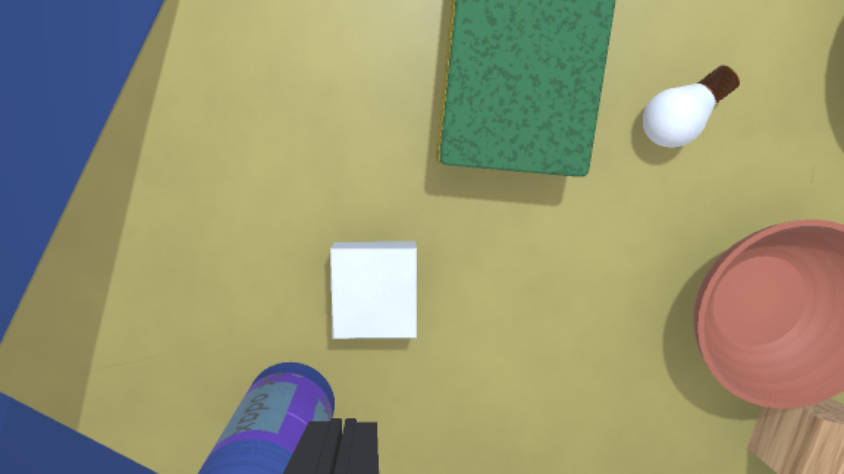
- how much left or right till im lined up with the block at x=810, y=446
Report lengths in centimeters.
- 21.8 centimeters to the right.
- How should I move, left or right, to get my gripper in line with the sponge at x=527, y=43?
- Right.
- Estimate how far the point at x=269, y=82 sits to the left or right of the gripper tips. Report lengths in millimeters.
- 55 millimeters to the left.
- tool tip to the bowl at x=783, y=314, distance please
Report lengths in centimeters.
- 29.3 centimeters.
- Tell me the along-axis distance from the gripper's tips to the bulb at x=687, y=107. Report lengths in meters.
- 0.165 meters.
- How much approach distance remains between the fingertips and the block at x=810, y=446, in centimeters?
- 16.1 centimeters.
